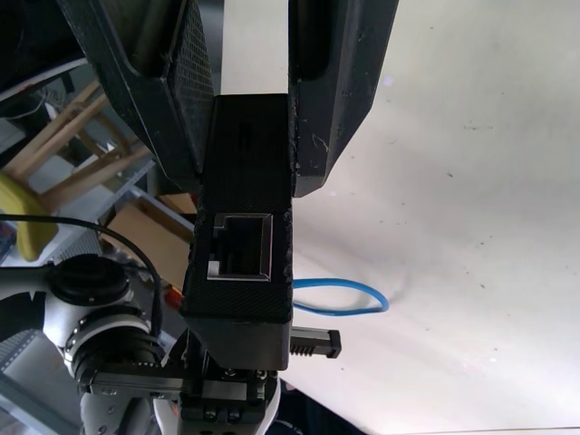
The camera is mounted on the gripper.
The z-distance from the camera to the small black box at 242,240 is 7.8 cm.
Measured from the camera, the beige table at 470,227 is 21.9 cm away.
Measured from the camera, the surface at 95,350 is 25.6 cm away.
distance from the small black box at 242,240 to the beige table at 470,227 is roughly 18.6 cm
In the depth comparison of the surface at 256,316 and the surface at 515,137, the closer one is the surface at 256,316.
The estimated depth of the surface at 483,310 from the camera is 27.0 cm.
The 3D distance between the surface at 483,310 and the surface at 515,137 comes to 15.5 cm.
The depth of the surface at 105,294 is 28.8 cm.
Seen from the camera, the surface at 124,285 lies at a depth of 30.3 cm.
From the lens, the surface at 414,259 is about 26.6 cm away.
